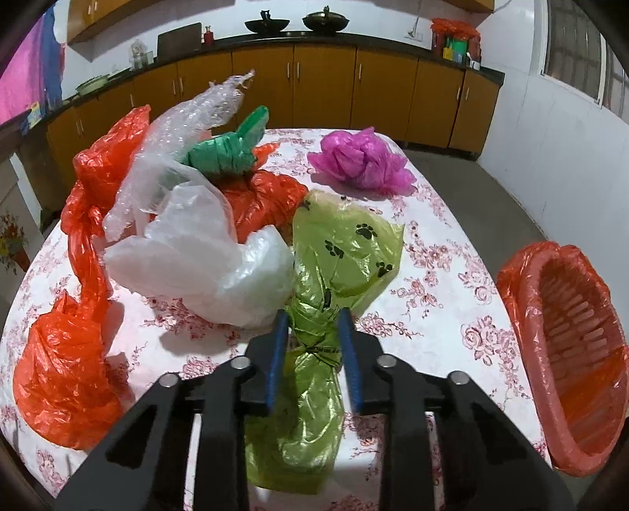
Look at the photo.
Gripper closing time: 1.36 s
Is it the white bag at pixel (204, 267) or the floral cloth at pixel (440, 275) that's farther from the camera? The floral cloth is farther.
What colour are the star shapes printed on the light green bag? They're paw prints, not stars, and they're dark
The dark green bag at pixel (224, 155) is how far from the surface at (362, 407)? Measure in cm. A rough figure will do. roughly 17 centimeters
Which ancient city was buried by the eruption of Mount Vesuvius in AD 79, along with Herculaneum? Pompeii
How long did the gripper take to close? 1.36 seconds
Work out whether the pink bag at pixel (361, 161) or the surface at (362, 407) is the more distant one. The pink bag at pixel (361, 161).
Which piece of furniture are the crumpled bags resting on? Table
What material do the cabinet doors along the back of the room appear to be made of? Wood
